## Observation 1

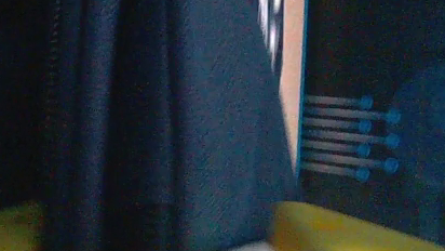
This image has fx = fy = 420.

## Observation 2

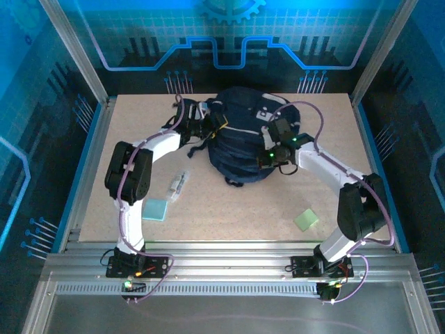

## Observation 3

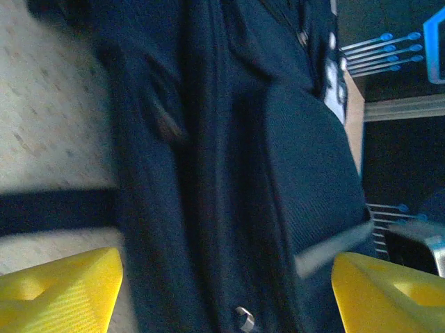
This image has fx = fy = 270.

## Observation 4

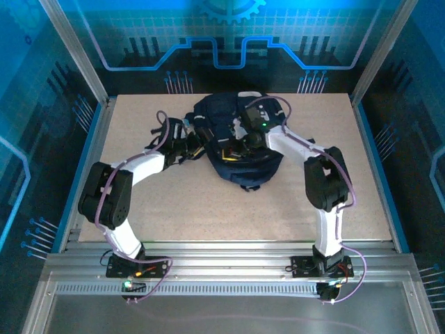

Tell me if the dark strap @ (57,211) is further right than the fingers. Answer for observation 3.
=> No.
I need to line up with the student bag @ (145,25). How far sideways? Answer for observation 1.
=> 0.006 metres to the left.
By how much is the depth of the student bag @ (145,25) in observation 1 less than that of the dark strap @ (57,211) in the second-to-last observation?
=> 0.064 metres.
